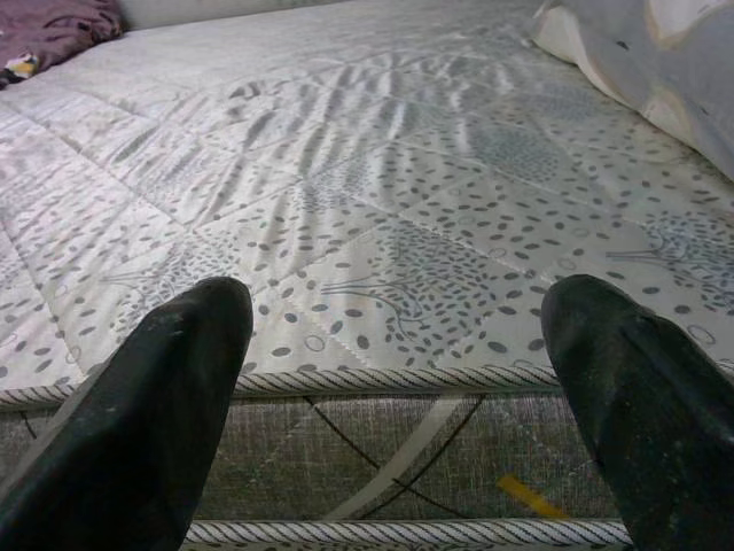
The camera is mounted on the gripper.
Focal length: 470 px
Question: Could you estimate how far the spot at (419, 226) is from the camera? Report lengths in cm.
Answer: It's about 29.4cm away.

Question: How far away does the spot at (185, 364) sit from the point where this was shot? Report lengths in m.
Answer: About 0.069m.

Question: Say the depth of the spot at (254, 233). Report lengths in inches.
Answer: Roughly 12.3in.

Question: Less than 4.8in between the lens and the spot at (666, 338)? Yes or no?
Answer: yes

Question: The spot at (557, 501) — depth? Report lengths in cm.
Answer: Depth: 20.0cm.

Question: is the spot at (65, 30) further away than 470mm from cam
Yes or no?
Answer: yes

